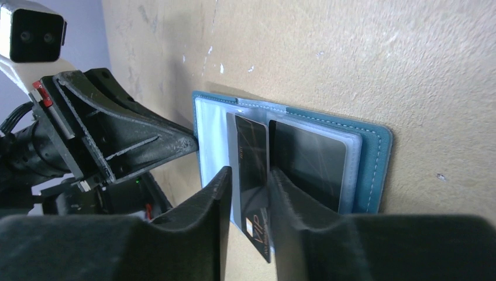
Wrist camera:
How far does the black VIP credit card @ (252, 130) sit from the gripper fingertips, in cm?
2.4 centimeters away.

